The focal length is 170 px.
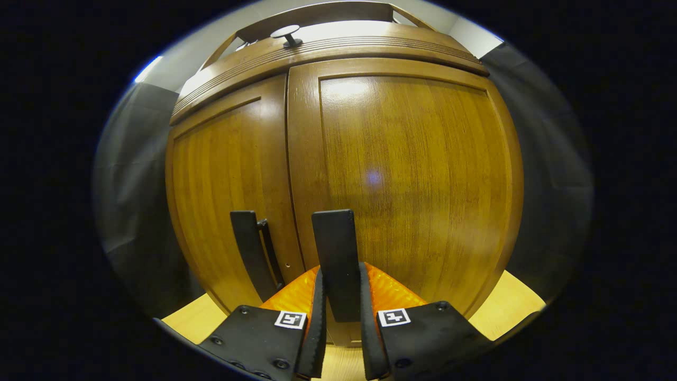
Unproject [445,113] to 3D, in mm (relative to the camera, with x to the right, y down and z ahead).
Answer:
(111, -97, 134)

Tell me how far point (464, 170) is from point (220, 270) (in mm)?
369

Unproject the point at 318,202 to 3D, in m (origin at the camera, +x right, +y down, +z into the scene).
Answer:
(-0.021, 0.009, 0.164)

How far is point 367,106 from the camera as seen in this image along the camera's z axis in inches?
5.72

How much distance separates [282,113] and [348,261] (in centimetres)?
17.4

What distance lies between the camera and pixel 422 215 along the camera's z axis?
15.2cm

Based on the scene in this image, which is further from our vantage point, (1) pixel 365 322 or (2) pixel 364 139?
(2) pixel 364 139

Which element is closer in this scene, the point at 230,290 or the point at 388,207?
the point at 388,207

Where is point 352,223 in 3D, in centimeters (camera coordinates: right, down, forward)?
(0.9, 2.3, 11.8)

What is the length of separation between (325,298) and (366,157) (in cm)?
13.6

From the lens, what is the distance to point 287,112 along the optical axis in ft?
0.513

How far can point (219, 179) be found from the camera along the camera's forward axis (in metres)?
0.175

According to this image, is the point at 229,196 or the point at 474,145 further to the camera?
the point at 229,196

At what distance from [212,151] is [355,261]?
0.225 m

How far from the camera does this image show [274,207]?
16.9 cm

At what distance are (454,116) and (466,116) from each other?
19 mm

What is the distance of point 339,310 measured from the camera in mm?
117

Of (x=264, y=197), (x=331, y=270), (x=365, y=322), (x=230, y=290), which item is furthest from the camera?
(x=230, y=290)

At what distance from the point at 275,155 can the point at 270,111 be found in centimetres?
6.1

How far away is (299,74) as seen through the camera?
148 mm

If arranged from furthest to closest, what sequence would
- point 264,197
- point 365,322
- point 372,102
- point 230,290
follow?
point 230,290 → point 264,197 → point 372,102 → point 365,322

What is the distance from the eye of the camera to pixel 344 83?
144 millimetres

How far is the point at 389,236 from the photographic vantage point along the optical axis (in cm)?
15.9
